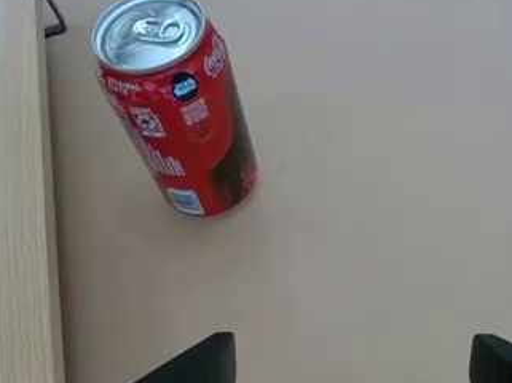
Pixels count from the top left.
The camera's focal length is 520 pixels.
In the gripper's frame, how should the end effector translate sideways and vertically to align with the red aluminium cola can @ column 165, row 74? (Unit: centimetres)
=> 7.3 centimetres left, 5.5 centimetres up
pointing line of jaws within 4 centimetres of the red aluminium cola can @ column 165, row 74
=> No
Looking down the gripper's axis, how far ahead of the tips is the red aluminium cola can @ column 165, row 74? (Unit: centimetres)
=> Roughly 14.9 centimetres
